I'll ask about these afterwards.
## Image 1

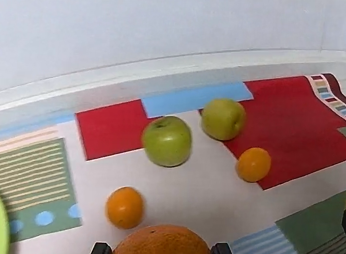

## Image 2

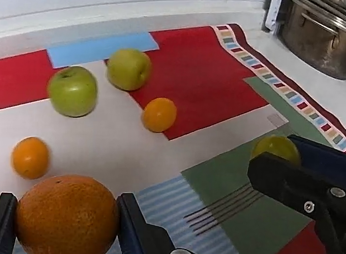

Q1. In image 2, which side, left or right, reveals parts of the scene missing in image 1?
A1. right

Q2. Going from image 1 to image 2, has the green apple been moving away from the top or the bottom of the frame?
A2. the bottom

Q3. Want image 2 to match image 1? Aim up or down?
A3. up

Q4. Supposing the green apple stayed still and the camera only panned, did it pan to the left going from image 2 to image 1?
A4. yes

